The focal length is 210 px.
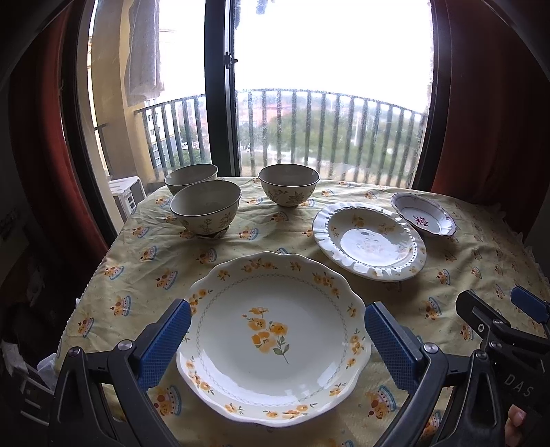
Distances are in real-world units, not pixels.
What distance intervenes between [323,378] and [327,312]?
0.085 metres

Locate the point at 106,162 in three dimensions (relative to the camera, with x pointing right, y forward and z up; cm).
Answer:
(-208.9, 183.0, 95.5)

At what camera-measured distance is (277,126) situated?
0.668m

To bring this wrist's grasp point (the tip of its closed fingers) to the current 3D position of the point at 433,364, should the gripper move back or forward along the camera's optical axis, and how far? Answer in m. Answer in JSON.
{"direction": "back", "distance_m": 0.077}

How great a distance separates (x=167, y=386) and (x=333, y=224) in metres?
0.356

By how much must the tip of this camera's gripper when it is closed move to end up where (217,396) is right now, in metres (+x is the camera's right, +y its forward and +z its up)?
(-0.055, 0.022, -0.111)

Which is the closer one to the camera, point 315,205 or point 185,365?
point 185,365

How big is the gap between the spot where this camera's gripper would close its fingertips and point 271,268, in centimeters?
15.6

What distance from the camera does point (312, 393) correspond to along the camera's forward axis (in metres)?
0.165

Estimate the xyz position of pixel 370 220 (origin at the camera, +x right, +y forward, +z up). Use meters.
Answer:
(0.185, 0.393, 0.039)

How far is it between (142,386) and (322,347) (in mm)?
200

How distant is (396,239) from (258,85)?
0.633 meters

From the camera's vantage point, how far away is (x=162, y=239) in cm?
36.5

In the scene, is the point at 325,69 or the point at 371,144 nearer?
the point at 325,69

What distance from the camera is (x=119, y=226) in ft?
3.547

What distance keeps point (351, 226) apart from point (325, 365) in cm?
26.6

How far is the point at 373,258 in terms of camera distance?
1.061 feet

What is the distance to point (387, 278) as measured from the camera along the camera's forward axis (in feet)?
0.839

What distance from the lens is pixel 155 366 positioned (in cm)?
6.6

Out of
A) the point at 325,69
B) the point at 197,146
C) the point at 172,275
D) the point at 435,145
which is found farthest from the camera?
the point at 197,146

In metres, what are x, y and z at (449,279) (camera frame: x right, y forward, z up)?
(0.313, 0.285, -0.071)

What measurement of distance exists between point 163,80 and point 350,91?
107.4cm

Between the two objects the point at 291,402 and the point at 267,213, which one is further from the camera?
the point at 267,213

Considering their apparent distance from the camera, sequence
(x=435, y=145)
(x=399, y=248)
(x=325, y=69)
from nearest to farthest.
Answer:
(x=399, y=248) < (x=325, y=69) < (x=435, y=145)

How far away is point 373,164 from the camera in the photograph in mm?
729

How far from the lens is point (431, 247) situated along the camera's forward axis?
35.6cm

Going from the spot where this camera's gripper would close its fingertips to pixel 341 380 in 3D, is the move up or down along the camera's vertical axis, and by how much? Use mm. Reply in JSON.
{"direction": "down", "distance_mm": 102}
